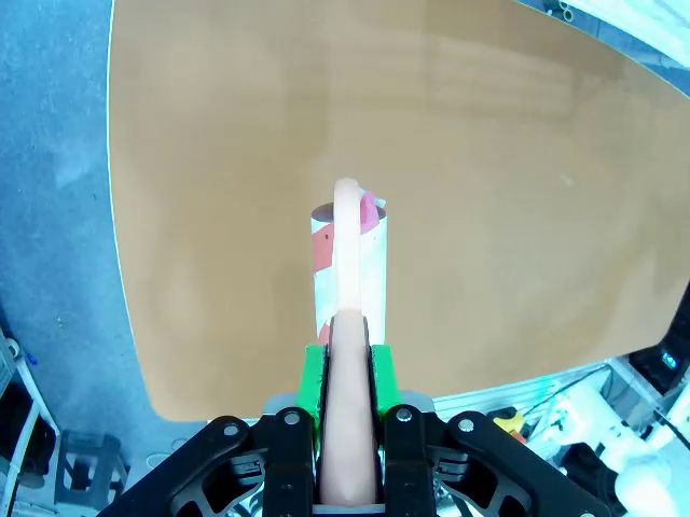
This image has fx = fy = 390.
Query: What's the 3D distance the surface at [419, 302] to the roller near [372, 275], in cm? Number only.
Result: 33.6
Query: Going by depth from the camera, is the roller near [372, 275] the nearer one relative to the surface at [177, 29]?
Result: Yep
Query: Please report the distance between the lens and the table near [486, 214]. Answer in cm. Number only.
Result: 46.9
Query: Give the depth of the surface at [477, 226] relative to the camera. Answer in cm. Number only.
Result: 47.4
Query: How far away does the surface at [167, 67] sit from the point where this was shot, in cm? Number only.
Result: 31.1
Query: Estimate the camera's range to the surface at [212, 56]. Answer in cm. Number only.
Result: 31.8
Query: What's the z-distance of the surface at [419, 302] from the camera, in cm? Number only.
Result: 50.2
Query: Which one is closer up, the surface at [53, 144] or the surface at [461, 157]?
Result: surface at [461, 157]
